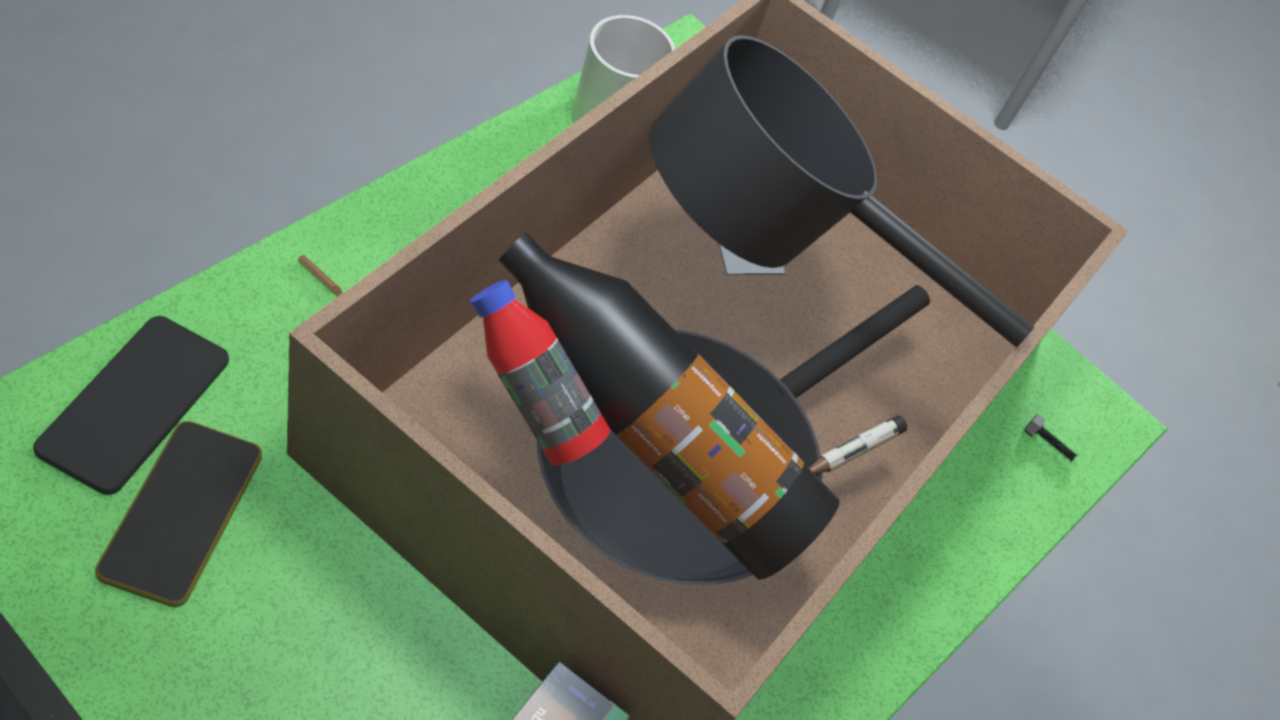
What distance is the phone @ (131, 405) from the camera at?
(A) 7754 mm
(B) 4014 mm
(C) 2078 mm
(D) 1076 mm
D
Report the point-to-point distance between the phone @ (131, 405) and the pot @ (775, 190).
(A) 1074 mm
(B) 530 mm
B
Please determine whether point (141, 293) is closer to the camera than the marker @ (860, 445).
(A) No
(B) Yes
A
